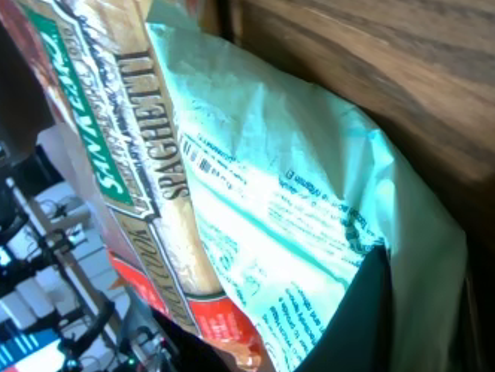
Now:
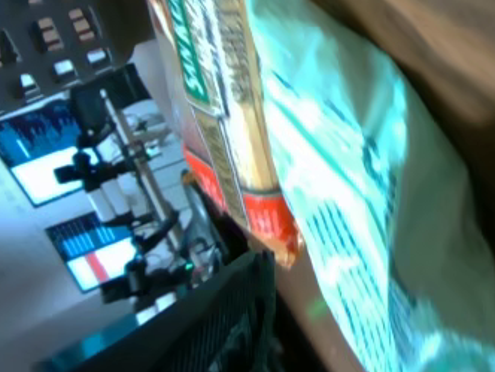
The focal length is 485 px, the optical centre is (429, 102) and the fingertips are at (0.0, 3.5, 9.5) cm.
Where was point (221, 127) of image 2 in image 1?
[151, 229]
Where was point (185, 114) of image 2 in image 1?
[104, 215]
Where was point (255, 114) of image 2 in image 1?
[190, 206]
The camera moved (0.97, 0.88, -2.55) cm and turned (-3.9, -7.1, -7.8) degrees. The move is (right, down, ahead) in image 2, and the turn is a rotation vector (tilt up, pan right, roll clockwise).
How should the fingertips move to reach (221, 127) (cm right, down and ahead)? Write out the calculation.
Same point in image 1: (151, 229)
Lens distortion: small
With the camera's turn undone = (151, 229) rotated by (3.9, 7.1, 7.8) degrees = (217, 156)
Shift in y = 156 - 127 = 29 px
Pixels from centre = 156 - 102 = 54 px
Depth = (focal length * move down - pixels from centre * move ahead) / shift = (485 * 0.88 - 54 * (-2.55)) / 29 = (426.8 - (-137.7)) / 29 = 564.5 / 29 = 19.5 cm
Right of the camera = (x - centre x) * depth / focal length = (221 - 429) * 19.5 / 485 = -8.4 cm
Down from the camera = (y - centre y) * depth / focal length = (127 - 102) * 19.5 / 485 = 1.0 cm
From the fingertips = (right, down, depth) - fingertips = (-8.4, 1.0, 19.5) - (0.0, 3.5, 9.5) = (-8.4, -2.5, 10.0) cm
Would closing now pinch that exact spot? no
